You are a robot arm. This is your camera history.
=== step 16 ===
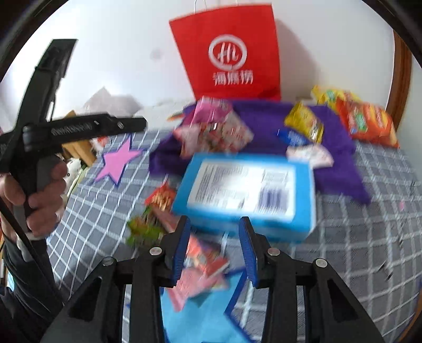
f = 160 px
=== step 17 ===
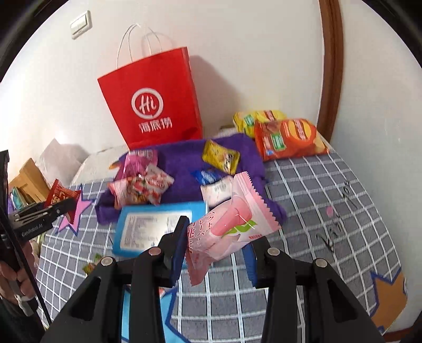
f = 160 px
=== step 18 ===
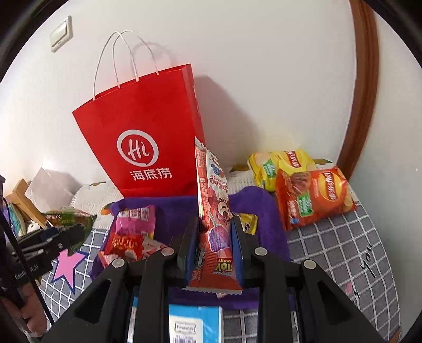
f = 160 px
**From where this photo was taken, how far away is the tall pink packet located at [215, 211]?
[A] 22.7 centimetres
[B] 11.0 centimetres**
[B]

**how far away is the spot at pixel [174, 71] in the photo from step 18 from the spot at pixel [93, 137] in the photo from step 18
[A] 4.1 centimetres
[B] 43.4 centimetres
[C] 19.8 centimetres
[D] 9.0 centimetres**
[C]

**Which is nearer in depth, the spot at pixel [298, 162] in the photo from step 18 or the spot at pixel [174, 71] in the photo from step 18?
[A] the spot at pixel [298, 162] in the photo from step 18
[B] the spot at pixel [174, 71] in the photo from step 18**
[B]

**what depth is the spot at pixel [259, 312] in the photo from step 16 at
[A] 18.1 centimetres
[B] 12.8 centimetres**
[B]

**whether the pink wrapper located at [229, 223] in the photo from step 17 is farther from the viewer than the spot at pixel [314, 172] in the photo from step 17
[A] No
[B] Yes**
[A]

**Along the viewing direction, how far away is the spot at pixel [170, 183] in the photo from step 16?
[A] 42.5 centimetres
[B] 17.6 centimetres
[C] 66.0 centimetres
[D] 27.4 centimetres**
[D]

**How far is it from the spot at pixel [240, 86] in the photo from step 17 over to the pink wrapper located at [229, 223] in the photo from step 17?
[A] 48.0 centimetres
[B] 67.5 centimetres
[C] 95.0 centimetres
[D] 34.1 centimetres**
[A]

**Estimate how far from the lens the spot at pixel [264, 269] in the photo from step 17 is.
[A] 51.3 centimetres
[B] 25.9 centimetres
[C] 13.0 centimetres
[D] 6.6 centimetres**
[D]

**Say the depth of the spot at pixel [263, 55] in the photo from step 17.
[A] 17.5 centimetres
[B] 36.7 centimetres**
[B]

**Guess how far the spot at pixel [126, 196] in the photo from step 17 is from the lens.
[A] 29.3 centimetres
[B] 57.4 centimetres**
[A]

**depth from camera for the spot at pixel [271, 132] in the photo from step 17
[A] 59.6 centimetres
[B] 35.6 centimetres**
[B]

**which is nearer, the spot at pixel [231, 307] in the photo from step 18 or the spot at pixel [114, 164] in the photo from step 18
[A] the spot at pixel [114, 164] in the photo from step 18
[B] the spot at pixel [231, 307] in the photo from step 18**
[B]

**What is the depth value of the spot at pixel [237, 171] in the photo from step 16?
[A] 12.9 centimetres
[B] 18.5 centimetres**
[B]

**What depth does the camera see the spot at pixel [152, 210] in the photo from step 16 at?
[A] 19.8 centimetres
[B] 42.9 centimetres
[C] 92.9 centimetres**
[A]

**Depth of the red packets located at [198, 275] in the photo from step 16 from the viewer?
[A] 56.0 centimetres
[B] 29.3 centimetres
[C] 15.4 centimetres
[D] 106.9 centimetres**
[C]

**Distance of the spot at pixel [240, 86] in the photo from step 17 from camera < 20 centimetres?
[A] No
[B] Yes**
[A]

